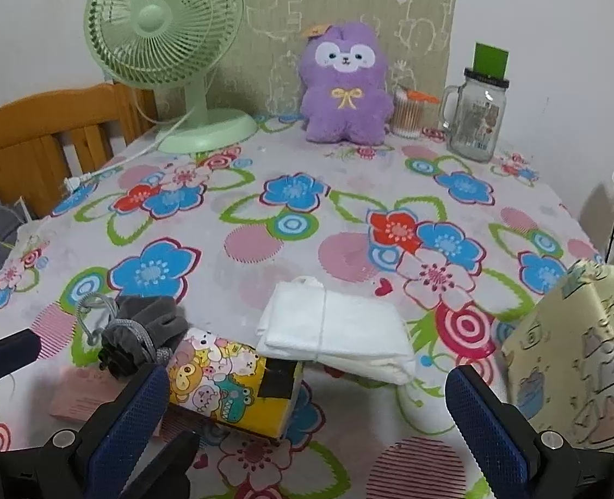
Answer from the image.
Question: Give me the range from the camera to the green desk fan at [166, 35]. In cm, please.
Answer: 31.9 cm

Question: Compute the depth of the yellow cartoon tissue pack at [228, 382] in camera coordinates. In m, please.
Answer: 0.167 m

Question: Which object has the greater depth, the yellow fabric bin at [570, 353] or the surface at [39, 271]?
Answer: the surface at [39, 271]

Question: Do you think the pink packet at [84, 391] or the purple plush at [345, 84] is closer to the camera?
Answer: the pink packet

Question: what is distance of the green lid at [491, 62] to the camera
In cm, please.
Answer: 37.4 cm

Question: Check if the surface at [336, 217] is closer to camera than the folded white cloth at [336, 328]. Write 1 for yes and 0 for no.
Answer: 0

